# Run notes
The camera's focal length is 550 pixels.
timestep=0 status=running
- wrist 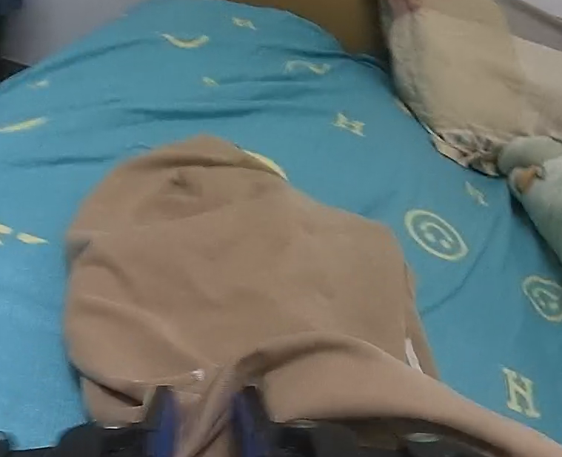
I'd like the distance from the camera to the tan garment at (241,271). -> around 25.6 centimeters
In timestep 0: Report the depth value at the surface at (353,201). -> around 49.6 centimeters
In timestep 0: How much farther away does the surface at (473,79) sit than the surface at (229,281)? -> around 53.7 centimeters
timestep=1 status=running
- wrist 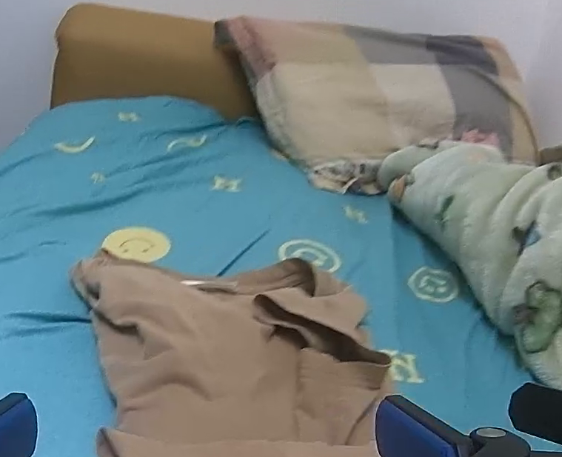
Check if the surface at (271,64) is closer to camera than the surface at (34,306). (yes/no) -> no
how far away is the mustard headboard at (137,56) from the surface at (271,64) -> around 27.2 centimeters
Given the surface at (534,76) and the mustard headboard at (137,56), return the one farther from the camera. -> the surface at (534,76)
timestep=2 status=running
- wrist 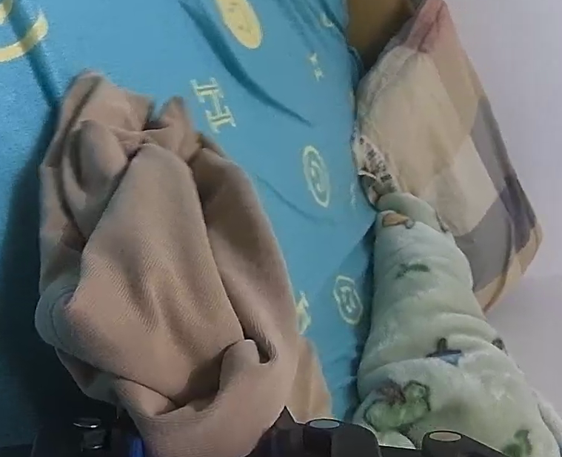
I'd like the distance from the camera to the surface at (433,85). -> around 92.8 centimeters
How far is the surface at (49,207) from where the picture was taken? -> around 17.7 centimeters
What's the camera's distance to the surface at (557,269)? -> around 133.0 centimeters
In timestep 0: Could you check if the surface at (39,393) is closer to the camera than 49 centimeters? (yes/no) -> yes
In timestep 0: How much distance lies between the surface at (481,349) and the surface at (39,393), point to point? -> around 32.4 centimeters
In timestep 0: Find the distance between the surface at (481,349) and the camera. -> around 40.5 centimeters
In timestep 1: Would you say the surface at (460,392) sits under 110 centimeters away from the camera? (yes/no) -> yes
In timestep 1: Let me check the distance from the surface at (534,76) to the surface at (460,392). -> around 105.4 centimeters
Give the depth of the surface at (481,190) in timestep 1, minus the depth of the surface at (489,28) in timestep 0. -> -17.3 centimeters
